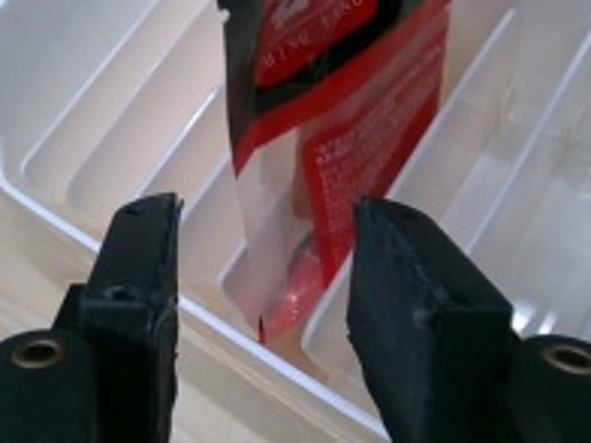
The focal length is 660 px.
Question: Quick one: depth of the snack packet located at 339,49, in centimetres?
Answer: 15.6

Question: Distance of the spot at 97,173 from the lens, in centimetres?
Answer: 23.4

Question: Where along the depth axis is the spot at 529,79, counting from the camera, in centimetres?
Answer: 23.7

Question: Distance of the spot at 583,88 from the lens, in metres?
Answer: 0.212

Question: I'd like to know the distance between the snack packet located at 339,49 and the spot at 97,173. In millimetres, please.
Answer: 115

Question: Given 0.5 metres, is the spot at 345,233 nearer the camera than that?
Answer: yes

